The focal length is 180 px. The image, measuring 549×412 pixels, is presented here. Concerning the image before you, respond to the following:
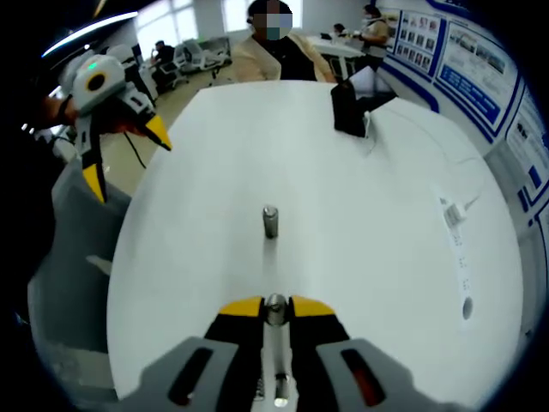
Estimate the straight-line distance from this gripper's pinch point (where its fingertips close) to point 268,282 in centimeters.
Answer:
6.7

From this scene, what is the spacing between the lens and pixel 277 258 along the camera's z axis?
20.3cm

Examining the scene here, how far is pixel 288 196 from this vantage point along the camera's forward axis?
24.4cm

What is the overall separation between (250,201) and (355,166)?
0.591ft

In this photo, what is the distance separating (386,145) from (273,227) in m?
0.303

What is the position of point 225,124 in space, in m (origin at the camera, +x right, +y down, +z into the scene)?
(-0.112, -0.189, 0.341)

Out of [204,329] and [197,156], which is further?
[197,156]

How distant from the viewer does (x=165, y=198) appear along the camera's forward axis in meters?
0.248

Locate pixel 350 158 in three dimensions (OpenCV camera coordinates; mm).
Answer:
(126, -93, 283)

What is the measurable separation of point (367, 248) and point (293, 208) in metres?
0.110

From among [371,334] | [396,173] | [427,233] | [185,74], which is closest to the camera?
[371,334]

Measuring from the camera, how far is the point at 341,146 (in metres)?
0.298

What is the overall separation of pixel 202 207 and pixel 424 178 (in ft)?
1.319

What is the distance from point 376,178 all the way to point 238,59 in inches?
30.65

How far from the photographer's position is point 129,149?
1.625 meters

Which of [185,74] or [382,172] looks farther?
[185,74]

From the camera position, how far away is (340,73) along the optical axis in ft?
4.496

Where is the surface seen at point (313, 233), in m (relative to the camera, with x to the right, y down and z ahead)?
(0.044, 0.025, 0.217)

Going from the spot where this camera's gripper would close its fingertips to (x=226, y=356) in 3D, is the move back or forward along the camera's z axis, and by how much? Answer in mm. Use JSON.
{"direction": "back", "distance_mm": 80}

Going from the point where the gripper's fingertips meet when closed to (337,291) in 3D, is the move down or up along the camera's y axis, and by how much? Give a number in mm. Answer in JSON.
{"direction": "down", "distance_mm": 27}

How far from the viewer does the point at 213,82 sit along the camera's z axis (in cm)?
227.5

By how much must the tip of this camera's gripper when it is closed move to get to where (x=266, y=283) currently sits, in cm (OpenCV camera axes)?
(-1.6, 1.7, 6.3)

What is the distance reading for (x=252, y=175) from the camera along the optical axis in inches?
10.42

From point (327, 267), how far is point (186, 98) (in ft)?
9.669

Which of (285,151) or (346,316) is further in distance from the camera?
(285,151)

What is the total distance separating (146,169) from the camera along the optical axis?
28.6 cm

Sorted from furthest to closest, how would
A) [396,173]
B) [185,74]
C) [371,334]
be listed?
[185,74]
[396,173]
[371,334]
